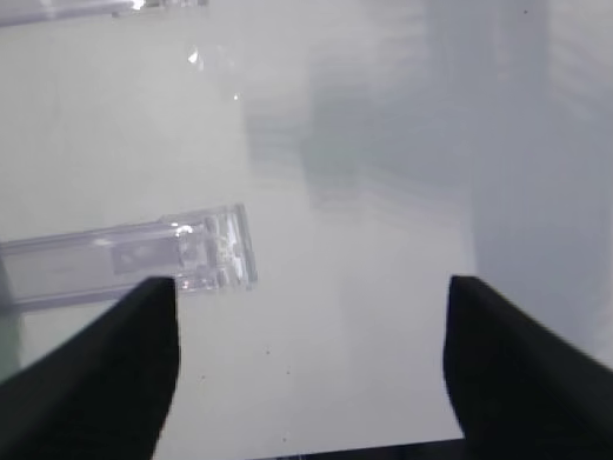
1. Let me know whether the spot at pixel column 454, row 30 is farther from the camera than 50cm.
nope
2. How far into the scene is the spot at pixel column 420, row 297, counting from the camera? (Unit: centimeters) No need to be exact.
27cm
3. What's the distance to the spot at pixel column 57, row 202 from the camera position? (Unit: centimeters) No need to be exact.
26cm
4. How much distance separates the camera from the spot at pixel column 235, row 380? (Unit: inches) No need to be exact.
11in
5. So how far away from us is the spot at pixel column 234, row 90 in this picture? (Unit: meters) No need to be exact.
0.24m
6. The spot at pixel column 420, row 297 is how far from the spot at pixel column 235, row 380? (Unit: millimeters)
99mm
